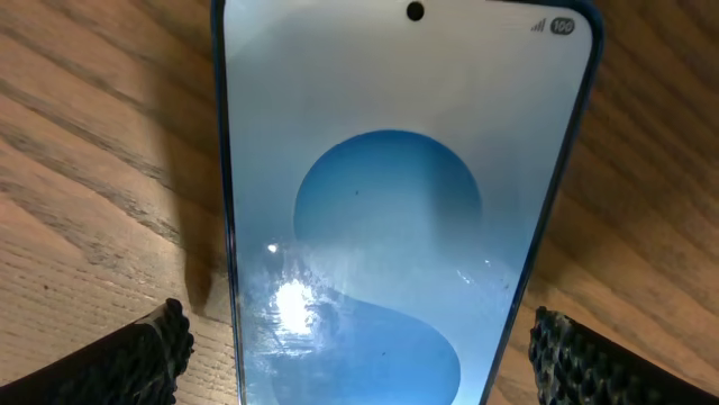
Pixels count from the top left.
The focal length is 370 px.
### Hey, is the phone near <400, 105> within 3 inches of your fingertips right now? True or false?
True.

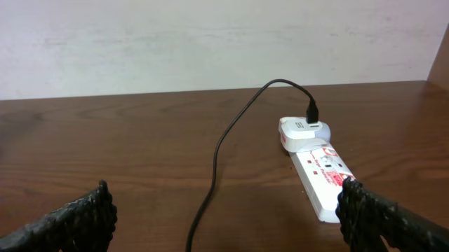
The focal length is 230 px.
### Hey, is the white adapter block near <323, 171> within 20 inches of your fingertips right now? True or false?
True.

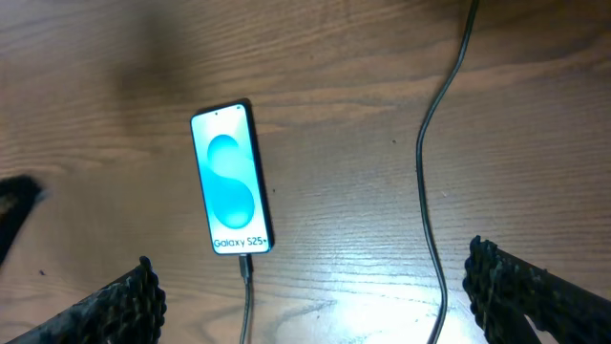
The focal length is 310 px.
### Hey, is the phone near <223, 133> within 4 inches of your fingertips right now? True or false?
False.

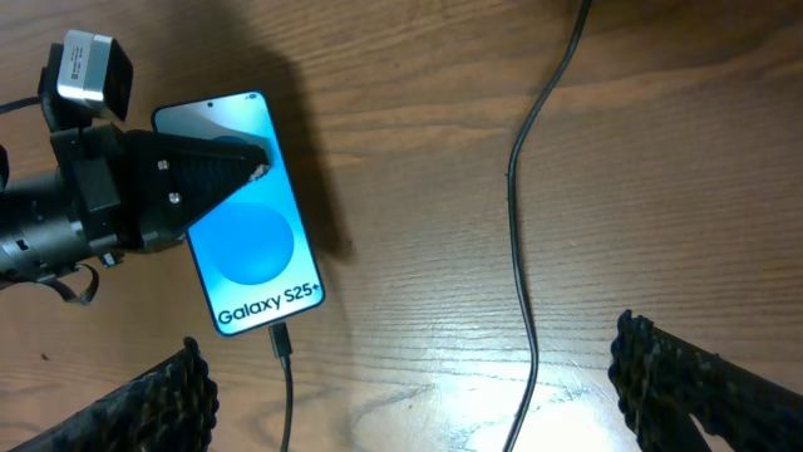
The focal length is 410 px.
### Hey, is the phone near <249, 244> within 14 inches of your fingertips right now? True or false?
True.

